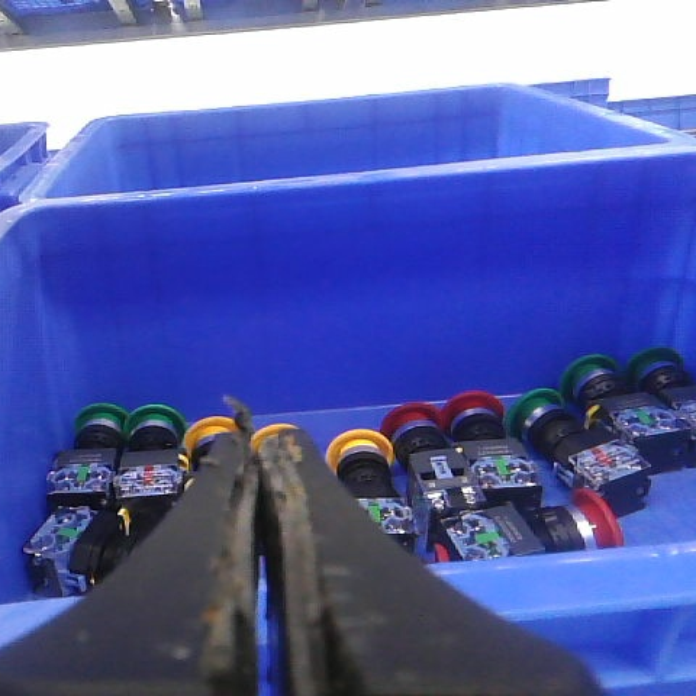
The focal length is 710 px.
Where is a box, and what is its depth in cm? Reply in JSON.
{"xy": [495, 122], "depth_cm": 72.3}
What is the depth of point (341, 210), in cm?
42.0
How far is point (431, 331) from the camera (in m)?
0.455
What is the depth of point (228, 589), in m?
0.069
